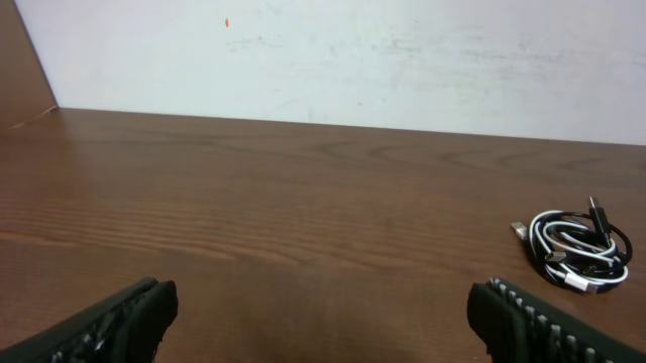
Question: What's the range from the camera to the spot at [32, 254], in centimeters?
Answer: 31.6 centimeters.

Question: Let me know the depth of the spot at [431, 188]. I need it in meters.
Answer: 0.448 meters.

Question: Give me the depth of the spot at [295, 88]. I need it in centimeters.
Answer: 58.2 centimeters.

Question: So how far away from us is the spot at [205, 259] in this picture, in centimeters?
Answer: 32.1 centimeters.

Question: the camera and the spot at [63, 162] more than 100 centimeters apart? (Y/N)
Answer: N.

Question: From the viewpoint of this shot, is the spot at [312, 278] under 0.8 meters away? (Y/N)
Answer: Y.

